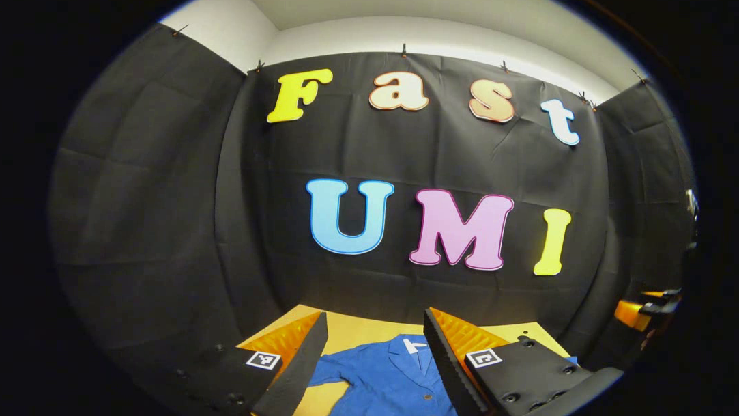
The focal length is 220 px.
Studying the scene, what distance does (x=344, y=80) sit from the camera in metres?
0.839

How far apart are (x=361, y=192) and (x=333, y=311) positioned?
1.976ft

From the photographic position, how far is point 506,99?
70.9 centimetres

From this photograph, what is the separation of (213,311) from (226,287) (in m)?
0.158

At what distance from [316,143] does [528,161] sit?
0.858 m

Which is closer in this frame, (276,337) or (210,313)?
(276,337)

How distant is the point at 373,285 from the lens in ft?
2.675

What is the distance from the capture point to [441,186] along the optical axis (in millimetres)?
751

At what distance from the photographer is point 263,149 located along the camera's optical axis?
870mm

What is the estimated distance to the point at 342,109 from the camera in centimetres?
83.1

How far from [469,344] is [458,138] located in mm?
800

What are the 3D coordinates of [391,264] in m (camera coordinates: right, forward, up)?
(0.083, 0.801, -0.244)

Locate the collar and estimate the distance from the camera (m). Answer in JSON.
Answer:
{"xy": [415, 348], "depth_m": 0.602}

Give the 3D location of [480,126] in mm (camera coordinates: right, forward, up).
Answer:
(430, 720, 370)

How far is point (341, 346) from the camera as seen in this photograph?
60.2 centimetres

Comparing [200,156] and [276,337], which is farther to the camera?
[200,156]

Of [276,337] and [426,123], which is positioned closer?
[276,337]

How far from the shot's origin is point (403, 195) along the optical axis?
78.9 centimetres
